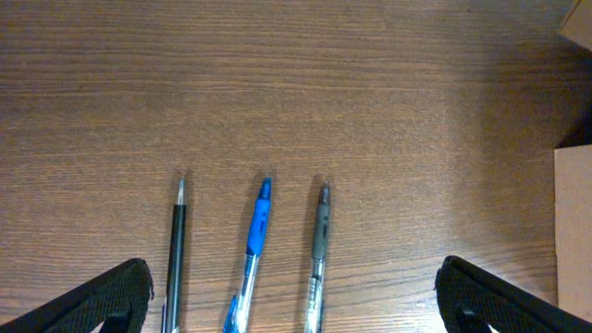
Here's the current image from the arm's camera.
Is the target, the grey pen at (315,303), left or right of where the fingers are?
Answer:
Right.
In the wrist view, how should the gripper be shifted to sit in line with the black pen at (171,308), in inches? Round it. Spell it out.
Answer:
Three inches to the left / four inches down.
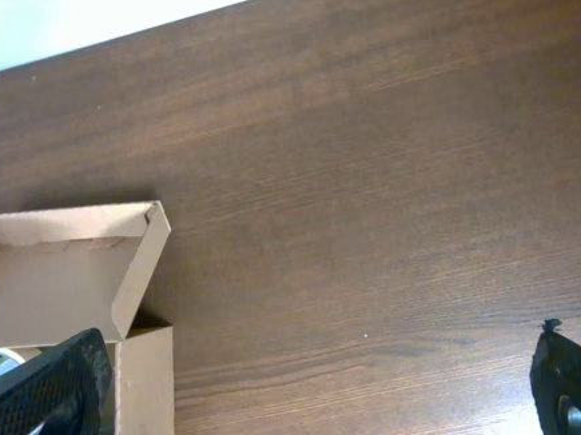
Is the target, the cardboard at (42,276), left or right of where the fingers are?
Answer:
Left.
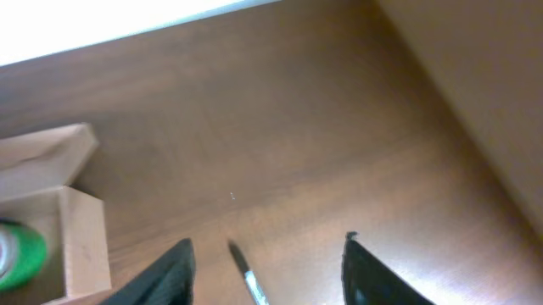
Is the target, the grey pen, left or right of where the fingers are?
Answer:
Left.
